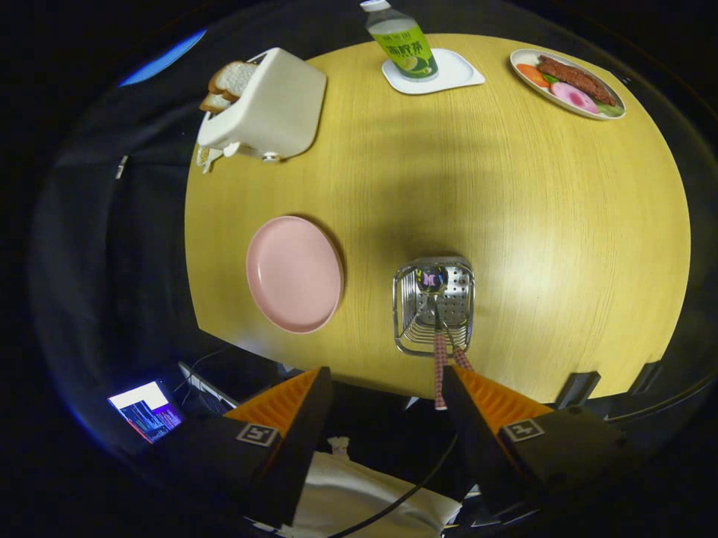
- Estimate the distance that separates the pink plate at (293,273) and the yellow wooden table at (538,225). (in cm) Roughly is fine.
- approx. 37 cm
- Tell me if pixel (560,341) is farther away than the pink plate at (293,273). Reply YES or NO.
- NO
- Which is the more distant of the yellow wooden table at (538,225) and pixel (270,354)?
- pixel (270,354)
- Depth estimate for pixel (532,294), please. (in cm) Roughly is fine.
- approx. 24 cm
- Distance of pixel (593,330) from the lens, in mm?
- approx. 199 mm
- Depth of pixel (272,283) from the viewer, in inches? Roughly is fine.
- approx. 17 in
